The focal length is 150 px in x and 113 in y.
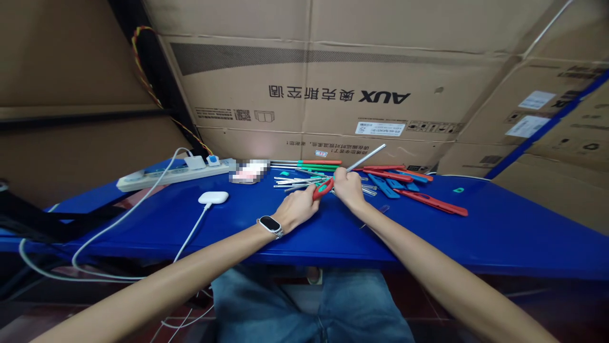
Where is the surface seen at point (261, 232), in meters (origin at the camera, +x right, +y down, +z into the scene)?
(-0.081, 0.135, 0.257)

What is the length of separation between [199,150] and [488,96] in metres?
0.907

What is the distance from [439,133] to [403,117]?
0.148m

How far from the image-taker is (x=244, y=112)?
46.3cm

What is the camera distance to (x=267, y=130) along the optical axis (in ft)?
1.639

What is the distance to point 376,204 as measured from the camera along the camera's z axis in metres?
0.438

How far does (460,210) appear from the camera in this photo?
1.287 ft

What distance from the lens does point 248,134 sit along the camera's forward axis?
1.679 feet

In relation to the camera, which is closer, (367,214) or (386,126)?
(367,214)

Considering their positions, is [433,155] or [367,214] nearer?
[367,214]

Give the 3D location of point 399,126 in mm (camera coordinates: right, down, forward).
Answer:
(277, -181, 470)

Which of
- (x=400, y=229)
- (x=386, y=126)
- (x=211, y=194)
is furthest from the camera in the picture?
(x=386, y=126)

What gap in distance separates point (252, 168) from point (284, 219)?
0.983ft

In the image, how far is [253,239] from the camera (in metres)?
0.242

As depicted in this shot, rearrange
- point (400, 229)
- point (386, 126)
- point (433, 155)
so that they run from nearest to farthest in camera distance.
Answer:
point (400, 229) < point (386, 126) < point (433, 155)

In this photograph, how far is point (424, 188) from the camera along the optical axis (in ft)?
1.684

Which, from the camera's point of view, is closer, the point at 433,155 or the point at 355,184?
the point at 355,184

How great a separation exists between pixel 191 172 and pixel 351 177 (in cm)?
46.1

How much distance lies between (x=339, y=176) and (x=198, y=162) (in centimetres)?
42.9

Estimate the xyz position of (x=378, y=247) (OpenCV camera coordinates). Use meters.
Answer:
(0.144, 0.212, 0.322)

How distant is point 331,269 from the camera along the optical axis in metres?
0.387

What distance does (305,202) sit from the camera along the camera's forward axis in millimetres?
311

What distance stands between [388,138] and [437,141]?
167mm
